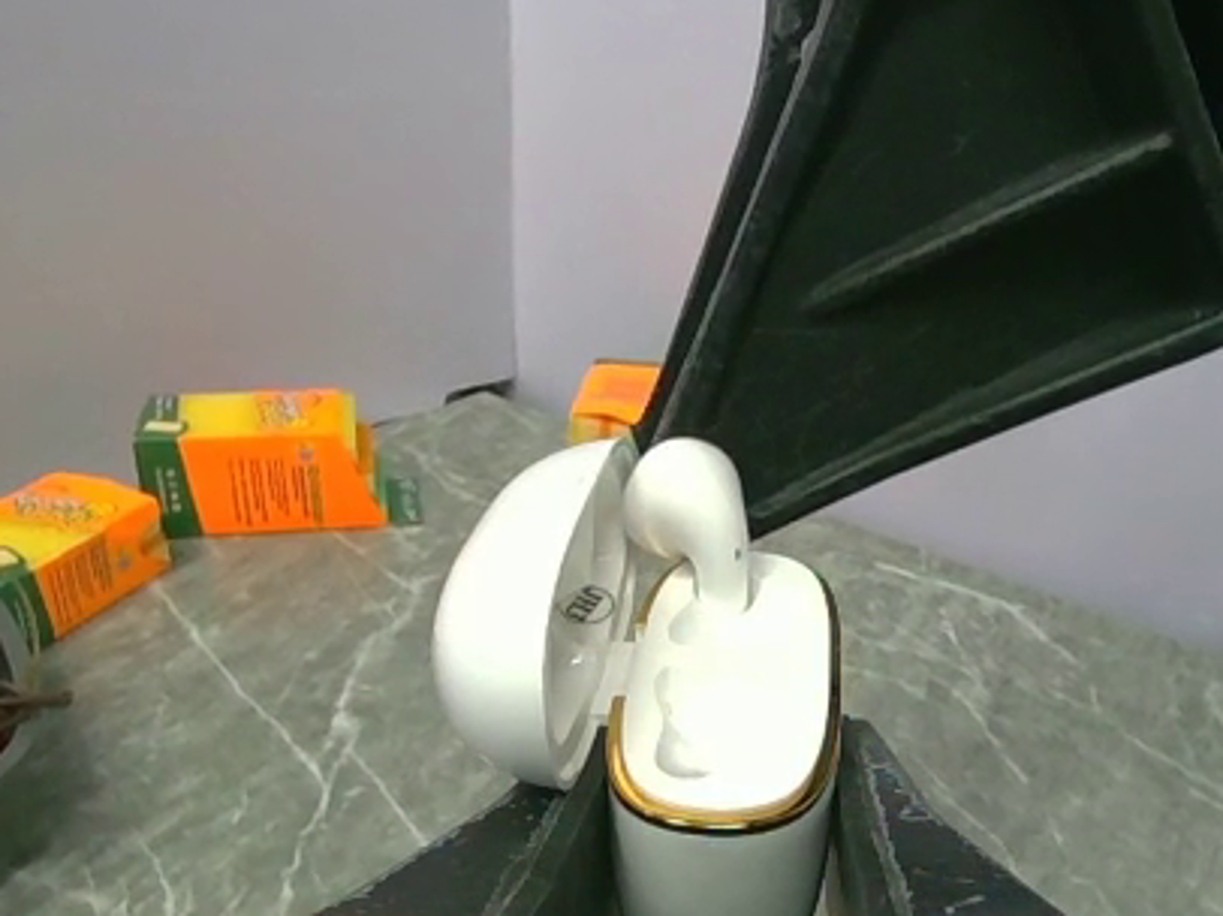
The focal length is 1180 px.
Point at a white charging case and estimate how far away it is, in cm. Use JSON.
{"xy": [718, 706], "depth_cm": 11.8}
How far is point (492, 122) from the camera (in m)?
0.894
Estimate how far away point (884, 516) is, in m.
0.863
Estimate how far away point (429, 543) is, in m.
0.748
